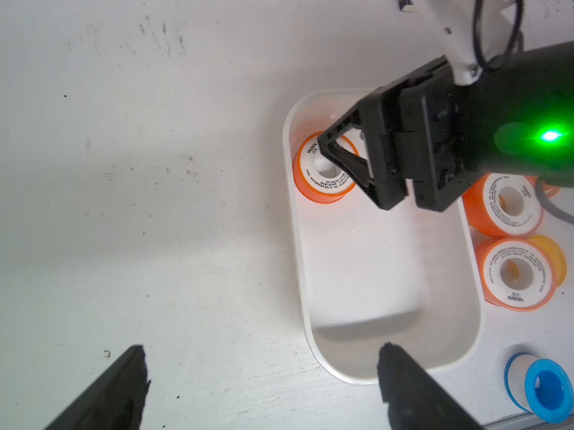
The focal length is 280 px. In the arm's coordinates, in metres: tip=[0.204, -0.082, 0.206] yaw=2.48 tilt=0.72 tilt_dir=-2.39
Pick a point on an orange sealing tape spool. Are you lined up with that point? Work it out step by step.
Orange sealing tape spool: pixel (322, 181)
Where the gripper would land if lowered straight down: (248, 303)
Error right in the picture: about 0.075 m
Error up in the picture: about 0.114 m
Picture right, in the arm's axes = (cos(yaw), sin(yaw)) = (cos(2.48), sin(2.48)) = (-0.789, 0.614)
Picture up, in the arm's axes = (-sin(yaw), cos(yaw)) = (-0.614, -0.789)
Move = error right * picture right + error up * picture up = 0.075 * (-0.789, 0.614) + 0.114 * (-0.614, -0.789) = (-0.129, -0.044) m
Target = tip + move = (0.204, -0.082) + (-0.129, -0.044) = (0.075, -0.126) m
Length of the move = sqrt((-0.129)^2 + (-0.044)^2) = 0.136 m
Lined up (within 0.02 m)? 0.136 >= 0.02, so no
